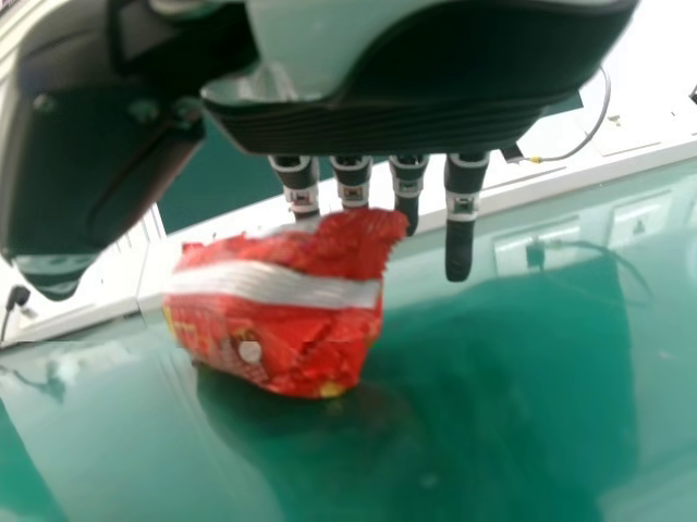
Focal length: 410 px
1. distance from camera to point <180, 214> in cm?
59.2
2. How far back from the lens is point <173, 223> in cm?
59.9
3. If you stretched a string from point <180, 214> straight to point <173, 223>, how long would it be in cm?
2.0
